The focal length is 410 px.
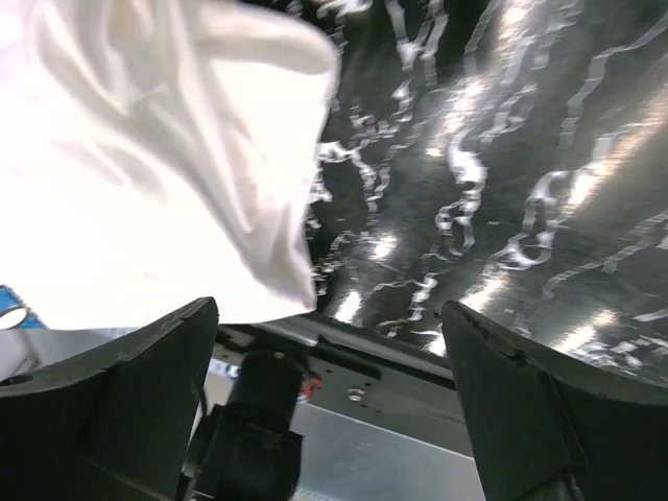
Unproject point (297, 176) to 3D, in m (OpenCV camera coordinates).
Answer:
(-0.022, -0.046, 0.241)

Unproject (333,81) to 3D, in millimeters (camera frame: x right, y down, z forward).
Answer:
(-1, -89, 209)

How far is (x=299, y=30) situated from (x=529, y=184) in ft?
0.48

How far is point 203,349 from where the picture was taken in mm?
134

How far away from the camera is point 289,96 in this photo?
0.648ft

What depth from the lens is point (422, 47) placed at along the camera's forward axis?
189 millimetres

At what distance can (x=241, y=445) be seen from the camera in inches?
12.20

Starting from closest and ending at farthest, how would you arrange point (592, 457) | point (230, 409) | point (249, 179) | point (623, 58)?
1. point (592, 457)
2. point (623, 58)
3. point (249, 179)
4. point (230, 409)

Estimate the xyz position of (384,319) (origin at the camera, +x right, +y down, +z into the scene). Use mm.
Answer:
(40, 54, 336)

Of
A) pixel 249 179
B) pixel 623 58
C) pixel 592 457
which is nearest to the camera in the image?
pixel 592 457

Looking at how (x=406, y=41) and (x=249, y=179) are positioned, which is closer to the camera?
(x=406, y=41)

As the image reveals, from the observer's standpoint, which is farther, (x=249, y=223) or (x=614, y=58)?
(x=249, y=223)

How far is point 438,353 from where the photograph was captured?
13.89 inches

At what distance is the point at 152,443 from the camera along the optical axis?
3.93 inches

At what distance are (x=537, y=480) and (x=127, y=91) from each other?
0.693ft

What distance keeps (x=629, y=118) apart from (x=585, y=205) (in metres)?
0.05

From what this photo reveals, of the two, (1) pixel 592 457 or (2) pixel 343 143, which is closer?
(1) pixel 592 457

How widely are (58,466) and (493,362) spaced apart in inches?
3.73

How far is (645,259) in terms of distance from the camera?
24.4cm

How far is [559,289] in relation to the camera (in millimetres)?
275

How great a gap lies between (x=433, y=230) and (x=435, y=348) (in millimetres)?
131

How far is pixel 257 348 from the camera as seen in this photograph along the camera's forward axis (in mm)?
384

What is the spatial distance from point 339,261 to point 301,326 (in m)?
0.10
